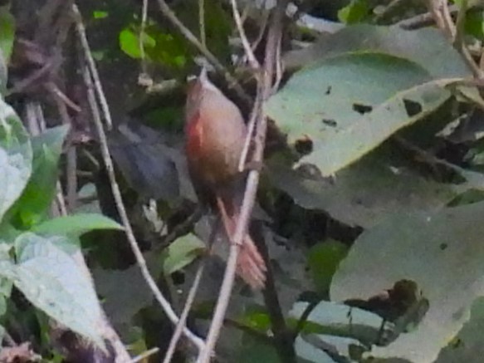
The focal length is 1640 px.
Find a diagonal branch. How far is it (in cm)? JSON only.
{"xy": [119, 198], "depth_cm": 117.8}
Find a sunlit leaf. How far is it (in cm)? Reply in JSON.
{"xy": [352, 105], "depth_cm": 111.9}
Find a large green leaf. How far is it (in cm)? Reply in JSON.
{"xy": [367, 188], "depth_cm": 118.7}
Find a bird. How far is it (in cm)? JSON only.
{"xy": [220, 164], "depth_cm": 116.1}
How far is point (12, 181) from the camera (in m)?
0.980
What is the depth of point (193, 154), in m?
1.166
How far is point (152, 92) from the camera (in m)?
1.368
